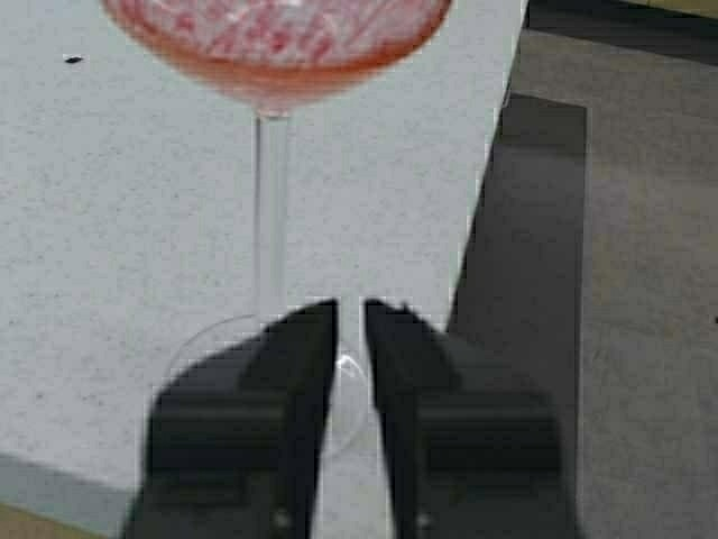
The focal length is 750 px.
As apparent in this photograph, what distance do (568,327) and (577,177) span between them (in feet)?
2.086

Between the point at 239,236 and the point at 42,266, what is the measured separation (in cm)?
8.0

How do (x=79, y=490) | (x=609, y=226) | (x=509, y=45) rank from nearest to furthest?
(x=79, y=490) < (x=509, y=45) < (x=609, y=226)

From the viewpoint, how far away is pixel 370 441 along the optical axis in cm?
24.4

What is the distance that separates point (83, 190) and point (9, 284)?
0.225 ft

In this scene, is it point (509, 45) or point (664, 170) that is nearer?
point (509, 45)

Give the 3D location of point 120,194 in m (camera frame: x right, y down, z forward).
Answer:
(-0.111, -0.044, 0.340)

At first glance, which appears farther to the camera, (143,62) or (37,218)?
(143,62)

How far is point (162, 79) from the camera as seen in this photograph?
43.2cm

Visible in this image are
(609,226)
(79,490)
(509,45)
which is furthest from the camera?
(609,226)

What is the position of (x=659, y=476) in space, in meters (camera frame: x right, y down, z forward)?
(0.516, 0.326, 1.298)

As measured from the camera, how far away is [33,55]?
44.4 centimetres

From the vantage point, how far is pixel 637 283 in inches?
67.55

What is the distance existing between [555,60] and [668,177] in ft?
2.623

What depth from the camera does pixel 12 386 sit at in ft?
0.828

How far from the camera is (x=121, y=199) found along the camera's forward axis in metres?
0.338

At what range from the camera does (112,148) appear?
37.0 centimetres

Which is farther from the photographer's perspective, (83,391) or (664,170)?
(664,170)

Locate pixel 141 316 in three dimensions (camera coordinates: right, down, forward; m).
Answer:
(-0.084, 0.010, 0.281)

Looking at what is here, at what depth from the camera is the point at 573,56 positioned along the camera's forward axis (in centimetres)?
272.6

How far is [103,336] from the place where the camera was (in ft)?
0.893

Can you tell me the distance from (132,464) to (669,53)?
3.005m

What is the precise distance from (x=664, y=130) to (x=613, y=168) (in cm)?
34.4
